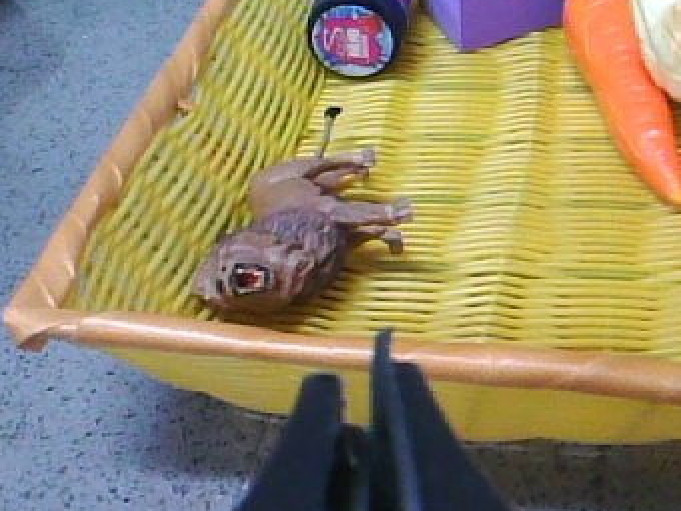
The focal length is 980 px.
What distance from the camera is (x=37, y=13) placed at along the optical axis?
585 millimetres

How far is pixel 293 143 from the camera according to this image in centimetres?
45.0

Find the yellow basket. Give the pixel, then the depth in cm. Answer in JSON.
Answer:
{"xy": [473, 369], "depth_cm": 26.4}

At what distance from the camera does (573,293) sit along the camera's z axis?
1.198 feet

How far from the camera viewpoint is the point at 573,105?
0.461 m

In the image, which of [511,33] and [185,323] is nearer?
[185,323]

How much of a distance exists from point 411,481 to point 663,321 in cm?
28.6

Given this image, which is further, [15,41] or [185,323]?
[15,41]

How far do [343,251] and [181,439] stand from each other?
85mm

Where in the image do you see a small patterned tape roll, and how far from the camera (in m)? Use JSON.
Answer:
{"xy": [363, 3], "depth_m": 0.461}

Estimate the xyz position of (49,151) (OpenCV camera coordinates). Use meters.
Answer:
(-0.140, -0.050, 0.472)

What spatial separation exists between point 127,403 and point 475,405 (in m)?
0.129

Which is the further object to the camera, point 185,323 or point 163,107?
point 163,107

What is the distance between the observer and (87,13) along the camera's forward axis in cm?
58.3

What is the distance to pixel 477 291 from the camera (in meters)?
0.366

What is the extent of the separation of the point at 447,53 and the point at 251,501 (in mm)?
443

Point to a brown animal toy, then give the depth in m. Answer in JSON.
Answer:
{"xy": [293, 239], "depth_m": 0.342}

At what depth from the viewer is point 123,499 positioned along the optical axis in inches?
12.65

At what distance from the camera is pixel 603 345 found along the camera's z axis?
0.345 m

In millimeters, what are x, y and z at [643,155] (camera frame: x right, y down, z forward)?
(126, -42, 408)

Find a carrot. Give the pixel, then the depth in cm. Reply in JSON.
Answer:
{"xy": [623, 89], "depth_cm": 43.0}
